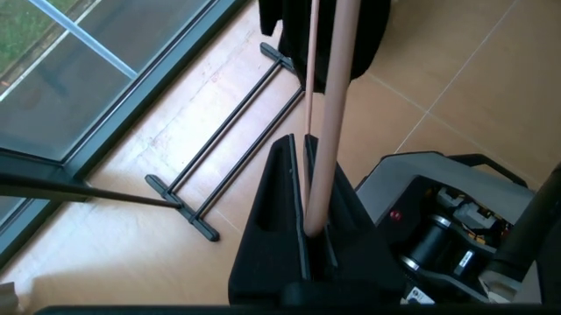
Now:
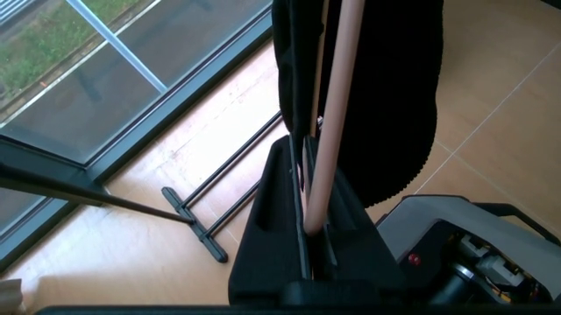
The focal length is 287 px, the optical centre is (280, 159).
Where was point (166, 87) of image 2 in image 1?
[136, 73]
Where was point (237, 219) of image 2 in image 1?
[225, 198]
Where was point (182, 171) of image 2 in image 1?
[164, 156]
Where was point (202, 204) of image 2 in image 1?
[187, 187]
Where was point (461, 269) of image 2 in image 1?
[439, 219]
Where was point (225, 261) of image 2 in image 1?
[217, 239]
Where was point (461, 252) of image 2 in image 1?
[439, 204]
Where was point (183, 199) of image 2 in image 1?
[168, 185]
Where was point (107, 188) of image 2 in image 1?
[89, 182]
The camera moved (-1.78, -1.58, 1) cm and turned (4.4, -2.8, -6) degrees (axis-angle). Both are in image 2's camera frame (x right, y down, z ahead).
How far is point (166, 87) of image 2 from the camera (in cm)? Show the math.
In image 1: (136, 73)
Lens distortion: small
With the camera's turn undone = (136, 73) rotated by (-4.4, 2.8, 6) degrees = (164, 85)
Parallax in x = 164 - 166 = -2 px, too small to triangulate
Depth by eye ≈ 126.7 cm
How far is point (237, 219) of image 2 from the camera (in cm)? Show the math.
In image 1: (225, 198)
Lens distortion: small
With the camera's turn undone = (225, 198) rotated by (-4.4, 2.8, 6) degrees = (234, 215)
Parallax in y = 215 - 219 = -4 px, too small to triangulate
Depth by eye ≈ 110.4 cm
